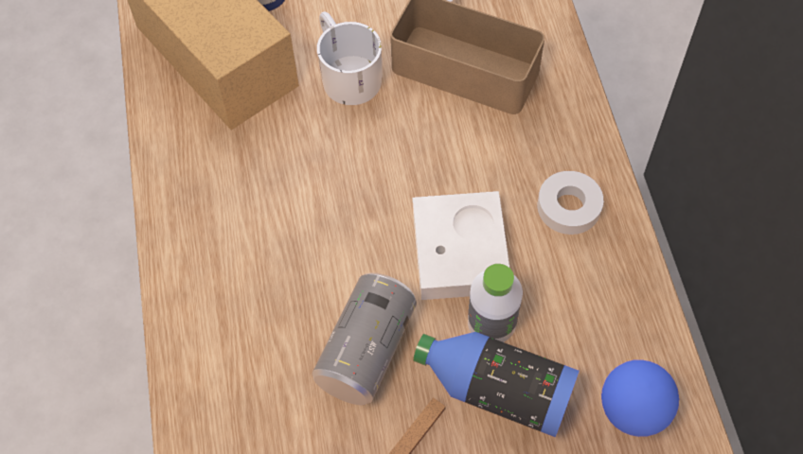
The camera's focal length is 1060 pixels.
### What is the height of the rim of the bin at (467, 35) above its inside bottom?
2.5 inches.

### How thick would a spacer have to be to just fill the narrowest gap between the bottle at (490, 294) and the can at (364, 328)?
2.1 inches.

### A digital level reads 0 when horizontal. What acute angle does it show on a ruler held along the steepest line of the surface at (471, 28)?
90°.

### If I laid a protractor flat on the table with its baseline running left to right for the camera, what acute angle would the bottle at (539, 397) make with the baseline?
23°.

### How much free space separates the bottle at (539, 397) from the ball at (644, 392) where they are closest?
1.1 inches.

